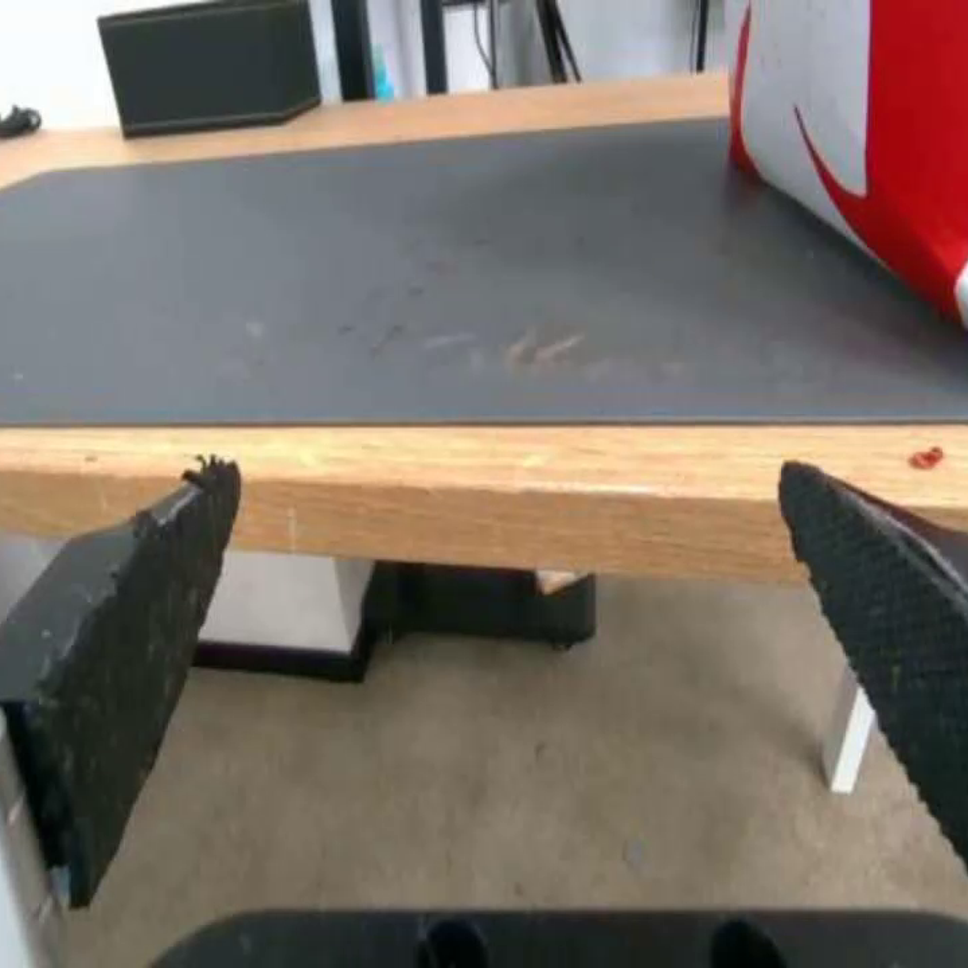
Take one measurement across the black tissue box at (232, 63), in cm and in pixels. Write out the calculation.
Real size: about 22.9 cm
Endpoints: (111, 77), (314, 54)
Size in the image = sqrt((314 - 111)^2 + (77 - 54)^2) = 204 px
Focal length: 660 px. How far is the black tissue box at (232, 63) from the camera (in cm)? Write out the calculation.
Depth = focal length * real size / size in the image = 660 * 22.9 / 204 = 74.1 cm
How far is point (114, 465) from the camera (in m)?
0.24
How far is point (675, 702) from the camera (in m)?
1.20
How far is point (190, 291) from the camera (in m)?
0.36
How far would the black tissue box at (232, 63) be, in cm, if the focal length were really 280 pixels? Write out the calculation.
Depth = focal length * real size / size in the image = 280 * 22.9 / 204 = 31.4 cm
